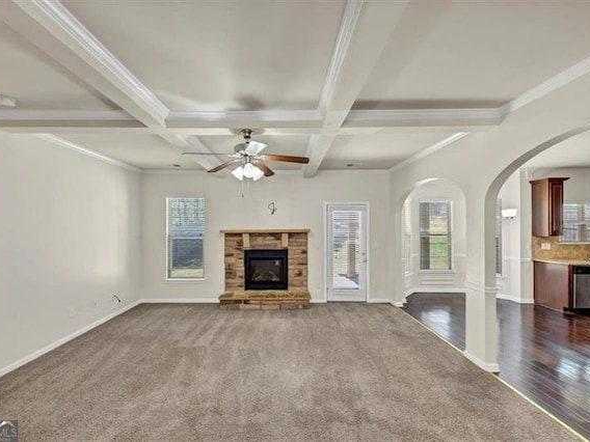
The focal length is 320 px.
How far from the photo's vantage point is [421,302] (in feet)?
22.0

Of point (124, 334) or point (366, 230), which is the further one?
point (366, 230)

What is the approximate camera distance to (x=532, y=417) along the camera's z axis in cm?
269

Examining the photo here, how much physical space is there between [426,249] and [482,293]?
13.3ft

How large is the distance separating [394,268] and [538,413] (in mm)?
3841

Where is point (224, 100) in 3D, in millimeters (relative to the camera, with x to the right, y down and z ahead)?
(-651, -1120, 2941)

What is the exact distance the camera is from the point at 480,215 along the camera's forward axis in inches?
146

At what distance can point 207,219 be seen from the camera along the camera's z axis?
667cm

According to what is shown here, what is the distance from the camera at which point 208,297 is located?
21.8 ft

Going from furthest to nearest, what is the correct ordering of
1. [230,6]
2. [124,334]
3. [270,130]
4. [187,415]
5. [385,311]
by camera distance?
[385,311], [124,334], [270,130], [187,415], [230,6]

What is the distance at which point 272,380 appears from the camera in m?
3.28

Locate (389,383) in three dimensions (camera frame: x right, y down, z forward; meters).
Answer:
(0.94, 1.64, 3.25)

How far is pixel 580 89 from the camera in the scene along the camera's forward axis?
248cm

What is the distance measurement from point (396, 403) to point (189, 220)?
520cm

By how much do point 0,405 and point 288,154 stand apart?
4.35 meters

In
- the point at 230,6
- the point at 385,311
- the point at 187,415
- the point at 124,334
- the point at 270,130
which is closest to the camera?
the point at 230,6

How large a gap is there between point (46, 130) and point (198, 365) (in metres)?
3.05

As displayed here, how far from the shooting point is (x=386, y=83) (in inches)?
104

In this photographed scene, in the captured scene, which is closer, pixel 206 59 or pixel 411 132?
pixel 206 59

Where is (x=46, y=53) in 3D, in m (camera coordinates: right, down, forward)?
(-1.64, -1.11, 2.06)

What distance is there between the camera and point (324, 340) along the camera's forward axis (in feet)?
14.6

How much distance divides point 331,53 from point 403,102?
3.86ft

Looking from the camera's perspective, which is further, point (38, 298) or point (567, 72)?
point (38, 298)
